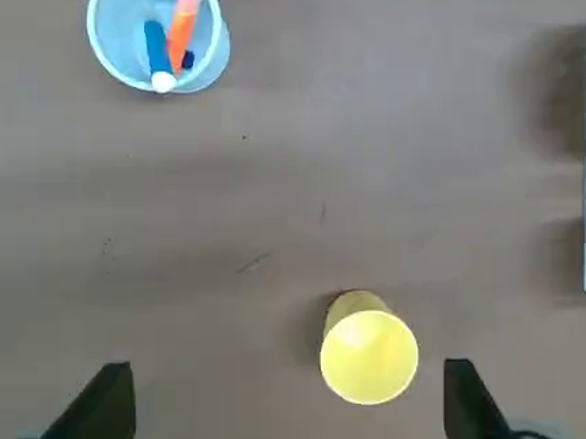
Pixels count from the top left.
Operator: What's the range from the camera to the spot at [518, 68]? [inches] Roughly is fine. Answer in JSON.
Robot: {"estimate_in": 17}
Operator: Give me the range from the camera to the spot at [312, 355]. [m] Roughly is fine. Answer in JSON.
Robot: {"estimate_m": 0.50}
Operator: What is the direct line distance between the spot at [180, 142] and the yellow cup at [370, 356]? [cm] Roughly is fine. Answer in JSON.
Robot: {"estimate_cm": 24}
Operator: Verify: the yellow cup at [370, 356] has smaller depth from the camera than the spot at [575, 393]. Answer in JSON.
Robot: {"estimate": true}
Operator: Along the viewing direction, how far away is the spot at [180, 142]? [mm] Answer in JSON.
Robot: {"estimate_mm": 459}
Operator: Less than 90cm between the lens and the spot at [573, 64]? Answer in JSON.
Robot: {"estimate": true}
